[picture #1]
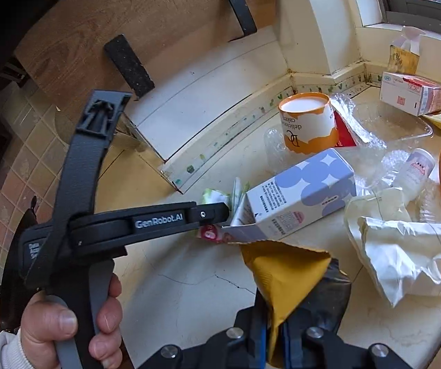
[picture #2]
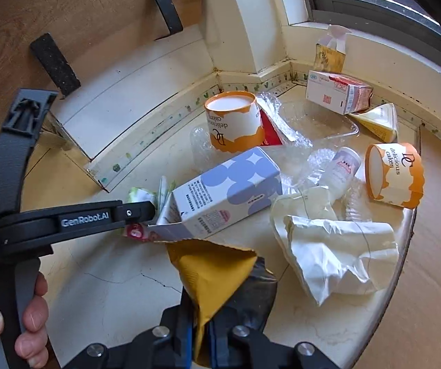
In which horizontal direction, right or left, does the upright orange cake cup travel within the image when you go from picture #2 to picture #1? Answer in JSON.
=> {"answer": "right"}
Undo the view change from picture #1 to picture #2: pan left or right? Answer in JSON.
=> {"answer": "left"}
